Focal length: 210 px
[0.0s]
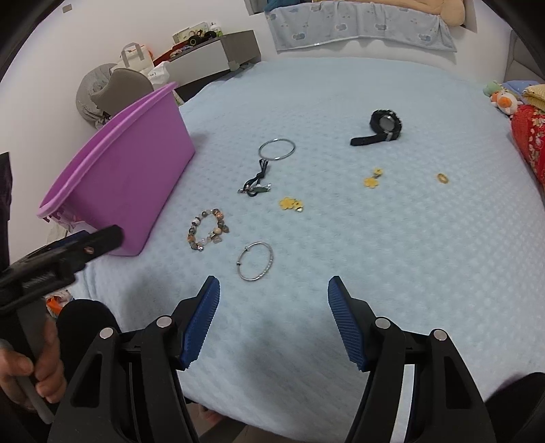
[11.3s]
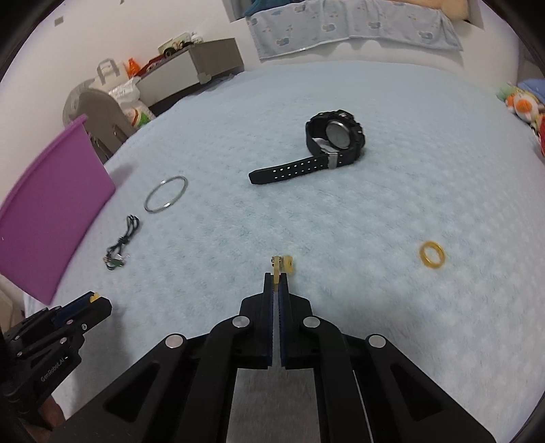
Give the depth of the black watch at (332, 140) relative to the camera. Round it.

Approximately 22 centimetres.

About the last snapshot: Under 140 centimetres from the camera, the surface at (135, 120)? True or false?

True.

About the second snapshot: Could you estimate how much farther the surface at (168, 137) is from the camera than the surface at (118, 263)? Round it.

Looks like 25 centimetres.

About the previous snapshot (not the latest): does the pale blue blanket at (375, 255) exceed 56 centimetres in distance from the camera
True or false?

False.

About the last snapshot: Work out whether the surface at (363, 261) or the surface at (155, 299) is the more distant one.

It would be the surface at (155, 299).

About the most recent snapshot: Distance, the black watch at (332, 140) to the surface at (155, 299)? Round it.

My estimate is 25 centimetres.

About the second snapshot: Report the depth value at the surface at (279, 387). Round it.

About 10 centimetres.

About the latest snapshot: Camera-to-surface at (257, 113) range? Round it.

37 centimetres from the camera.

